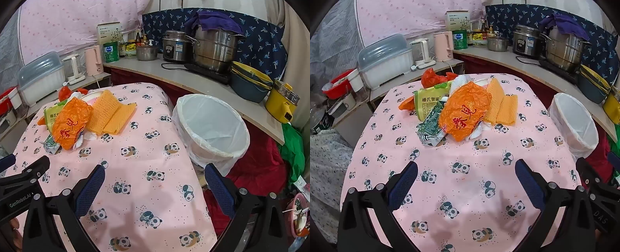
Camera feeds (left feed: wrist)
Operator: Give me the range from the camera to the white-lined trash bin at <212, 125>.
Robot: ~46.9 centimeters
Operator: what's the real distance the crumpled orange bag at <70, 123> to the rice cooker at <174, 47>
Robot: ~81.4 centimeters
Operator: What depth does the camera see the rice cooker at <174, 47> at?
Robot: ~74.5 centimeters
Operator: Let me know the depth of the crumpled orange bag at <70, 123>.
Robot: ~26.2 centimeters
Operator: What's the z-distance of the point at <126, 91> from the camera?
Robot: ~52.1 centimeters
Operator: Find the real distance, not the image one, between the white-lined trash bin at <212, 125> and the counter at <194, 81>.
Robot: ~23.3 centimeters
Operator: How much farther into the scene does the point at <55, 86> lie than the counter at <194, 81>?
Robot: ~9.3 centimeters
Operator: What's the distance from my viewpoint to the point at <146, 123>?
Robot: ~36.0 centimeters
